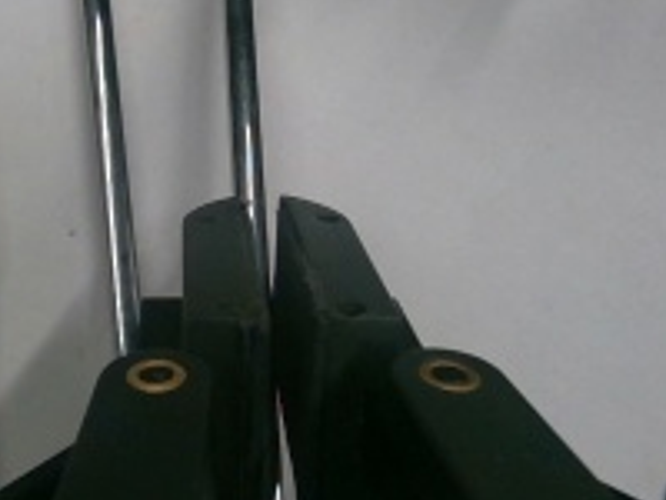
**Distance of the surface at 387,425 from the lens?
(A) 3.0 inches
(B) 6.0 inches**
A

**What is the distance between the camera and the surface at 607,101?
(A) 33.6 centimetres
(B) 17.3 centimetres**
B

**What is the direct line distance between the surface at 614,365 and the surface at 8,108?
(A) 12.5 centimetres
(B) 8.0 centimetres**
A

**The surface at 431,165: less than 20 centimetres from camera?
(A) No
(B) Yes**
B

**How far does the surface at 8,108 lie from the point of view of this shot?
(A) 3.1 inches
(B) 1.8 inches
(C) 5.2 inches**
C

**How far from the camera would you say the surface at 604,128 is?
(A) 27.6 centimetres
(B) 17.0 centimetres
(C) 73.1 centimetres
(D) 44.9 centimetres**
B

